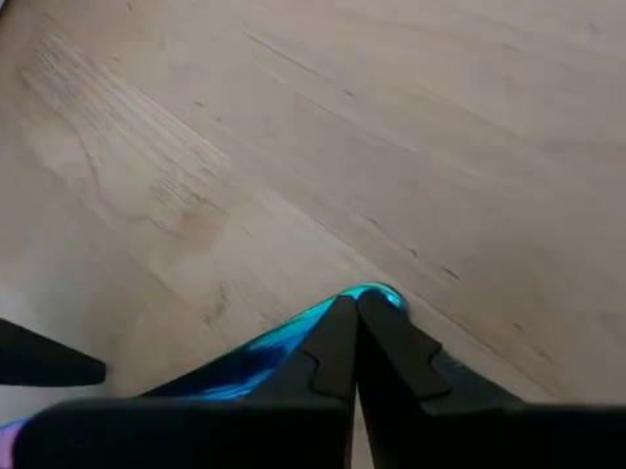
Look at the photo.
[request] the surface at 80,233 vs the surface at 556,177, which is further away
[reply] The surface at 80,233
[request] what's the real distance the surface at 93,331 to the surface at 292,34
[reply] Around 3.8 inches
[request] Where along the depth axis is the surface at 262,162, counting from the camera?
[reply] Around 4.2 inches
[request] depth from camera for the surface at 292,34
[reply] Around 4.1 inches
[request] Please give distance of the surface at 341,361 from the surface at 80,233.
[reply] Around 3.6 inches
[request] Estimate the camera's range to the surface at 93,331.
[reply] Around 4.6 inches
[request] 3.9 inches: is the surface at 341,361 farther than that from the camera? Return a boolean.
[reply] False
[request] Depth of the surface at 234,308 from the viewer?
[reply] Around 4.1 inches
